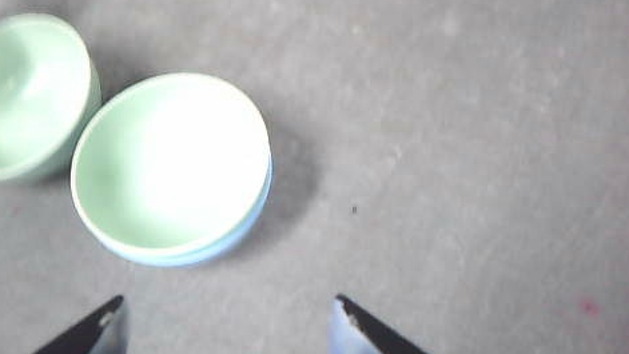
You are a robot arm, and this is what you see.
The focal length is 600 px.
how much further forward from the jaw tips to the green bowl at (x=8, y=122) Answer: About 37.1 cm.
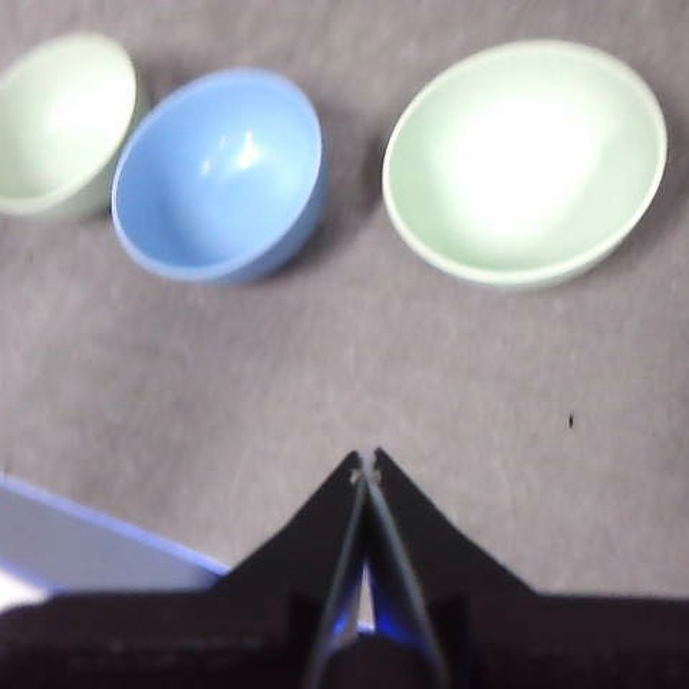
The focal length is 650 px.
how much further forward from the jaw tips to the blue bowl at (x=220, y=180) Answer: About 33.2 cm.
